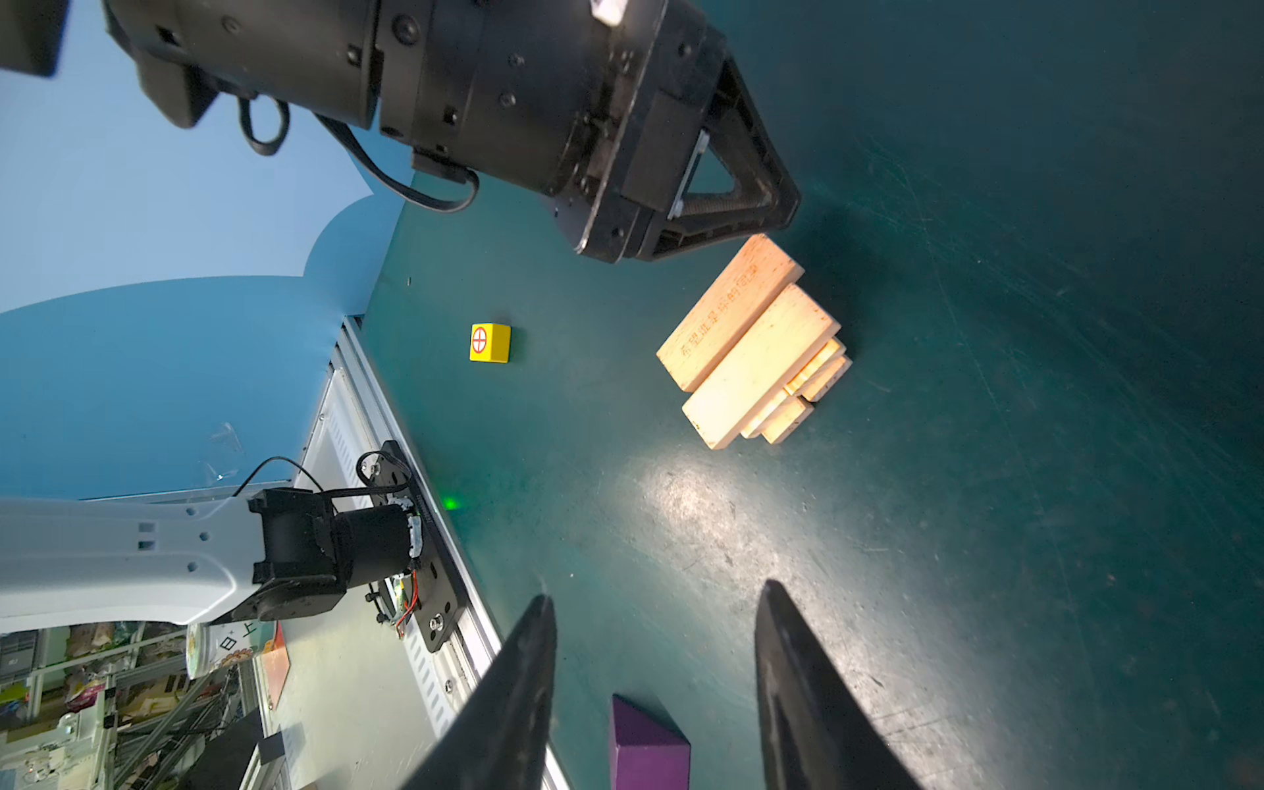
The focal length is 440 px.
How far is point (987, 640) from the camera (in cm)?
17.2
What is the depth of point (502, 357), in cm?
37.1
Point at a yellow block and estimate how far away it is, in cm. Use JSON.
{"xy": [489, 336], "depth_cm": 36.4}
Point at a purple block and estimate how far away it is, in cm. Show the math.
Pixel: (647, 750)
Opposite edges: (610, 743), (688, 743)
Apparent span = 688 - 610 = 78 px
Physical span ≈ 4.3 cm
Depth = focal length · physical span / apparent span = 440 · 4.3 / 78 = 24.3 cm
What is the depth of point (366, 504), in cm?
47.9
